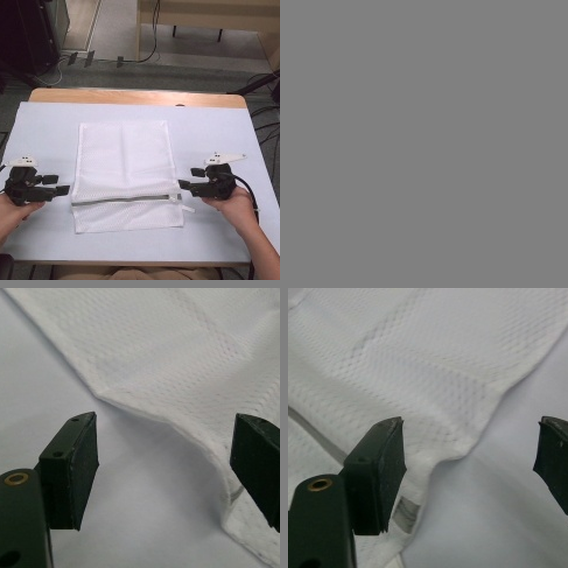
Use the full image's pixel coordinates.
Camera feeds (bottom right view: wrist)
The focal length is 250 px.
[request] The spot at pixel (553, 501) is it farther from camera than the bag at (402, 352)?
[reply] no
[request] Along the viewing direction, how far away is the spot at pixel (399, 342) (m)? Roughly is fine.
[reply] 0.22
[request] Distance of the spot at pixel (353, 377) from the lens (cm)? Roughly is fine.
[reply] 21
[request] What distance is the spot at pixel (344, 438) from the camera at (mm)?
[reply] 170
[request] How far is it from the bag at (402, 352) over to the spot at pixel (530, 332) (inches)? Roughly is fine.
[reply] 4
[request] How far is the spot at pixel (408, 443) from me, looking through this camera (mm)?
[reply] 160
